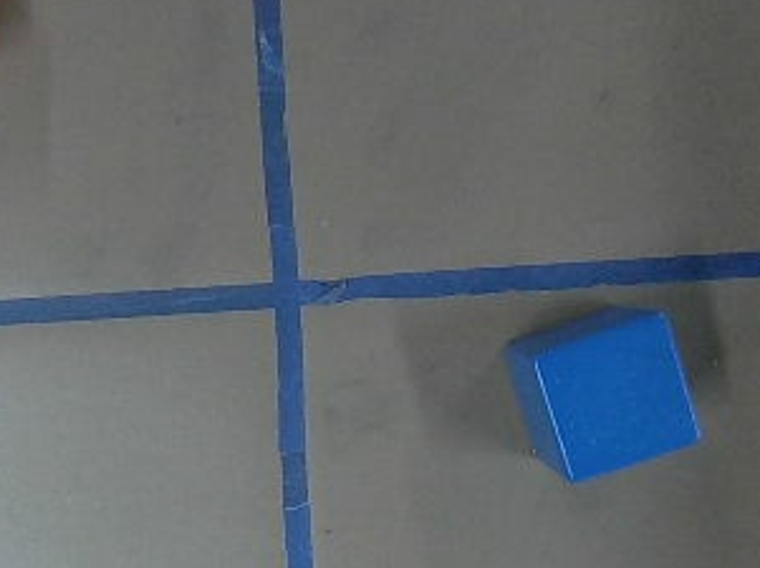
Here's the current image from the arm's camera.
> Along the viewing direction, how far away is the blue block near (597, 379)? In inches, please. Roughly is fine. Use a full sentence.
In camera coordinates, the blue block near (597, 379) has a depth of 16 in.
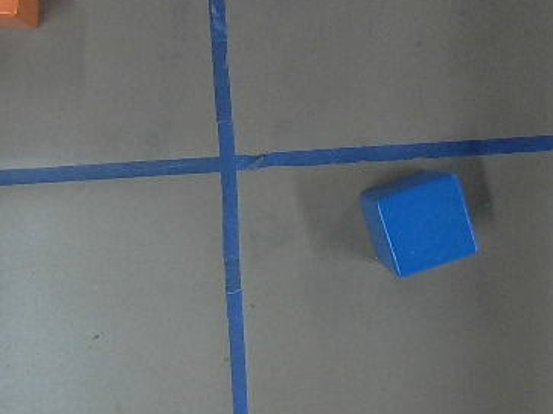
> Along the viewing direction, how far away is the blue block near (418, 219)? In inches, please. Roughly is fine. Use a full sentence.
In camera coordinates, the blue block near (418, 219) has a depth of 16 in.
